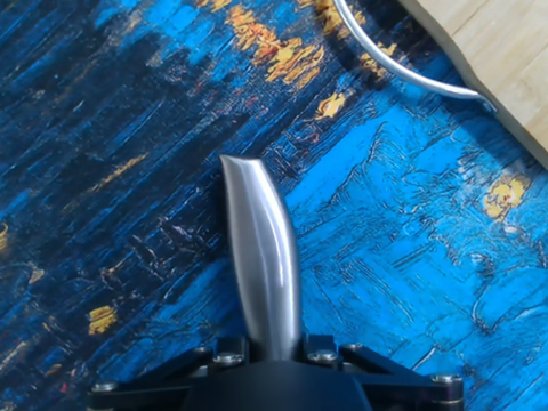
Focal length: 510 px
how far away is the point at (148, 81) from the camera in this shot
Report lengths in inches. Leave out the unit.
10.1
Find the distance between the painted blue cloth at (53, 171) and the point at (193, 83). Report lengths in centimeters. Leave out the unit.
8.1
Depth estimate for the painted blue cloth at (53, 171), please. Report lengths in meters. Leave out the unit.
0.257
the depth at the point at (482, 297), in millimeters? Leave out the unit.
260
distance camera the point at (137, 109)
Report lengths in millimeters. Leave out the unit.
257
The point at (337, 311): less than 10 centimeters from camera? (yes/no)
no
